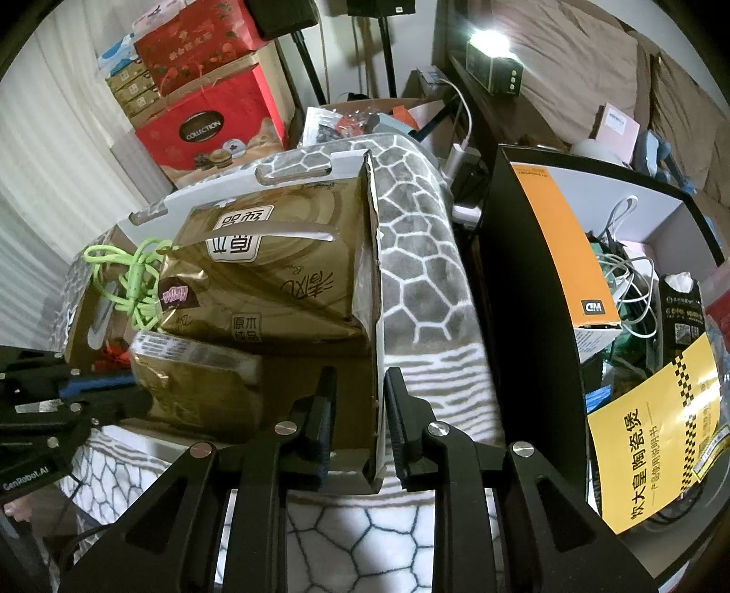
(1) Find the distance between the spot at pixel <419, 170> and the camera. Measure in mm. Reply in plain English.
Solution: The depth of the spot at pixel <419, 170> is 237 millimetres.
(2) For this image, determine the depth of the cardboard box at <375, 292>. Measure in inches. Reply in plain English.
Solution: In this image, the depth of the cardboard box at <375, 292> is roughly 4.9 inches.
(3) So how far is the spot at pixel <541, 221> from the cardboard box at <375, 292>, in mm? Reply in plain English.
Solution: The Euclidean distance from the spot at pixel <541, 221> to the cardboard box at <375, 292> measures 113 millimetres.
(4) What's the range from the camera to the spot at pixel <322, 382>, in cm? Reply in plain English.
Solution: The spot at pixel <322, 382> appears at a camera distance of 10.7 centimetres.
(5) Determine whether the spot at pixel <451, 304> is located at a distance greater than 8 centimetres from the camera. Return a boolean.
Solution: true
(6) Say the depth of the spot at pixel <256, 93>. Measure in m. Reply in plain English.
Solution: The spot at pixel <256, 93> sits 0.431 metres from the camera.
